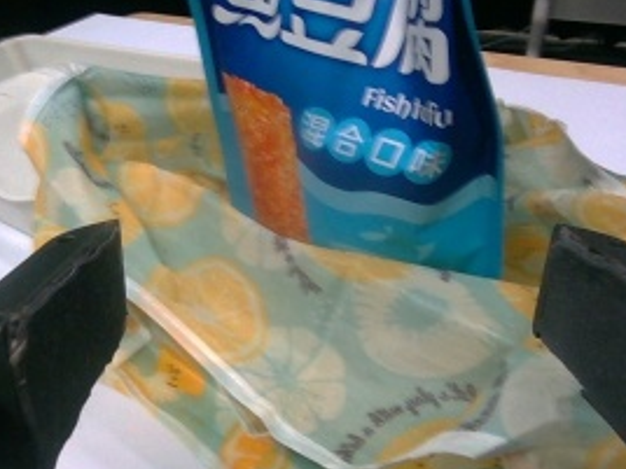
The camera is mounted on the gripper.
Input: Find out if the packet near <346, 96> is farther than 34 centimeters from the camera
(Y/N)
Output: N
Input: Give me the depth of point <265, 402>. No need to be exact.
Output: 17 centimeters
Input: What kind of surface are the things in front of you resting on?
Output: A white tabletop
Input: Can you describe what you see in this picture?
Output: A blue snack packet labelled 'Fishtofu' stands in a pale green, fruit-patterned bag or wrapping, with my two dark gripper fingers at either side of the view.
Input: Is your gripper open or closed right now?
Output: Open
